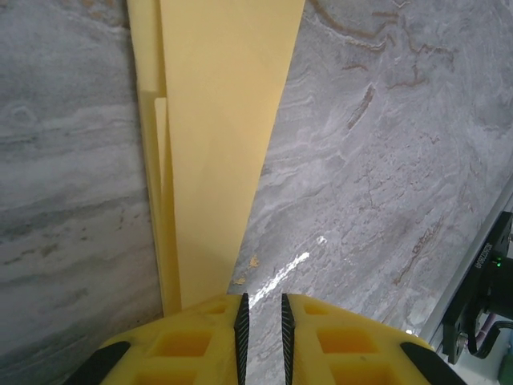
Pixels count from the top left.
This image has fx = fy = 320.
Is my end effector aligned on the paper seen at (216, 144) inside 3 cm?
(a) Yes
(b) No
(b)
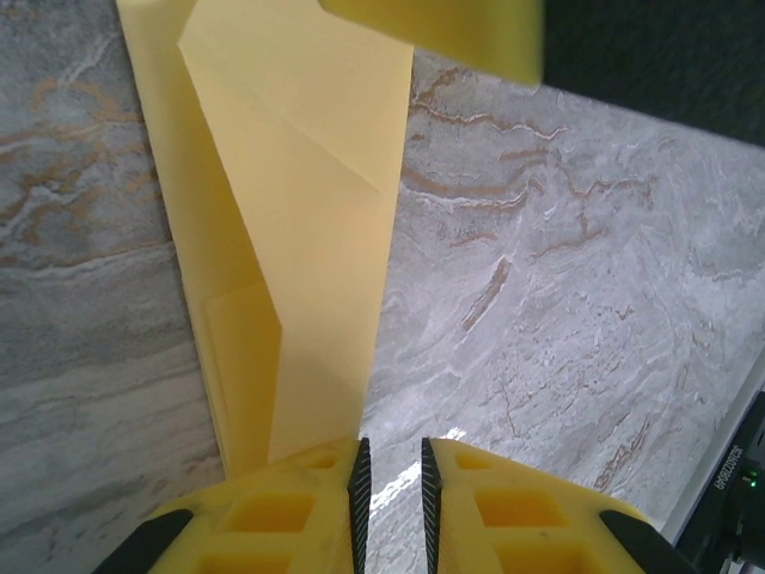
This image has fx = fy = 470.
Is my end effector aligned on the paper seen at (299, 238) inside 2 cm?
(a) Yes
(b) No
(b)
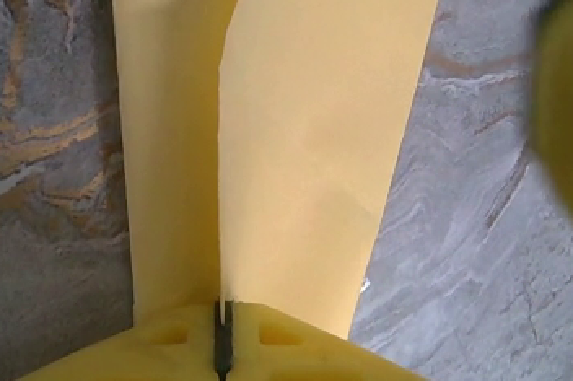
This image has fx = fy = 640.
Is my end effector aligned on the paper seen at (310, 85) inside 2 cm?
(a) No
(b) Yes
(a)
